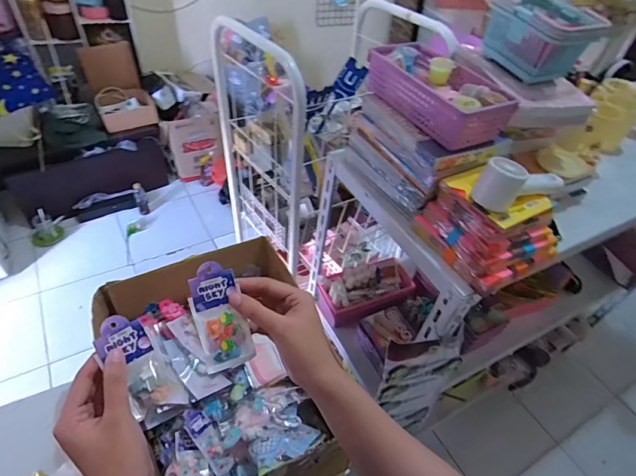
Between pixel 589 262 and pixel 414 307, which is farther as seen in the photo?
pixel 589 262

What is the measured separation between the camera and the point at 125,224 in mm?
2090

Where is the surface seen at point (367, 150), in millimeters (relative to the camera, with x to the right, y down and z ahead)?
(89, -157, 722)

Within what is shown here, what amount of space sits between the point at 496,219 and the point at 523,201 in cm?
9.4

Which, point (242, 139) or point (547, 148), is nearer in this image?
point (547, 148)

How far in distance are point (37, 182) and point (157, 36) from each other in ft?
3.540

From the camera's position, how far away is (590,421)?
1.550 meters

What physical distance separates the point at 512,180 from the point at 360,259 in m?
0.815

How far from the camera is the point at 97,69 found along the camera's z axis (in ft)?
6.852

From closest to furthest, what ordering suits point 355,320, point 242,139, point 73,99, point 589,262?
point 355,320, point 242,139, point 589,262, point 73,99

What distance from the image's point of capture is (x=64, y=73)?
6.714ft

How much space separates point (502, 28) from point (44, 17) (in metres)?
2.129

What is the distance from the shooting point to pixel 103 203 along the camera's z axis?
208.9 cm

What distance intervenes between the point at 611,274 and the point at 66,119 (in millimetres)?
2331

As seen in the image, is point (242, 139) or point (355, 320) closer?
point (355, 320)

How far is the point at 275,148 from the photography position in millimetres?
986

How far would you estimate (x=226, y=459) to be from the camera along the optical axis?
2.106 ft

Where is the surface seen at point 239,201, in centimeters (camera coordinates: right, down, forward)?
(-25.4, -11.7, 129.7)

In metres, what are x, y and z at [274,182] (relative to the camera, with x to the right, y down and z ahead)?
(-0.114, -0.145, 1.049)

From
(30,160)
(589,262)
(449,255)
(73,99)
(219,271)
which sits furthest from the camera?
(73,99)

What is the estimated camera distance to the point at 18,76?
1.667 meters

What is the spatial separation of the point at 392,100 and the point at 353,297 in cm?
51.3

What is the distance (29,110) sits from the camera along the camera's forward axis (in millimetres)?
1805
